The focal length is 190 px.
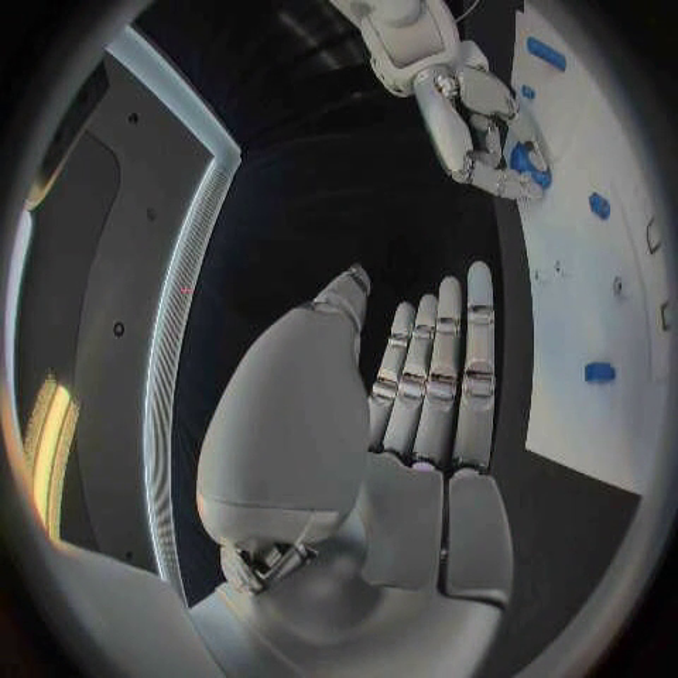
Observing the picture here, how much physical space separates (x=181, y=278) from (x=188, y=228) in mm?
278

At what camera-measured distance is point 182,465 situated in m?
0.653

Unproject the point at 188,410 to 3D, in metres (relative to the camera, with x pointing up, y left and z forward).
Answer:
(-0.263, 0.705, 0.699)

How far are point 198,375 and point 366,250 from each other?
81.2cm

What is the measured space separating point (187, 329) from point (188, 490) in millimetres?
655

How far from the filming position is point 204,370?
698mm

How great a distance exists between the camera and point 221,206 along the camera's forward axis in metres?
1.056

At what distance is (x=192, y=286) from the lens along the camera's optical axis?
2.918 ft

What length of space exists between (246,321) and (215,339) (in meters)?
0.195

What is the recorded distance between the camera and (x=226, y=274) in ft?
2.558

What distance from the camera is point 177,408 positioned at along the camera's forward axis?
73.9cm

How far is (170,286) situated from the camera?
80.0cm

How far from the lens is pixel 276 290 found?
645 mm

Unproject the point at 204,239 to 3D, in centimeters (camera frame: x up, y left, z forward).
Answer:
(50.1, 85.2, 95.5)

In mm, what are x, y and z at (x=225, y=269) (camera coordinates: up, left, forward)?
(270, 552, 797)

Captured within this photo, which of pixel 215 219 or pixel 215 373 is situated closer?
pixel 215 373

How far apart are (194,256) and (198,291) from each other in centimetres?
21.7

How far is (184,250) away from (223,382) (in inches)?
29.86

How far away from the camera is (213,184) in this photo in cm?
101.3
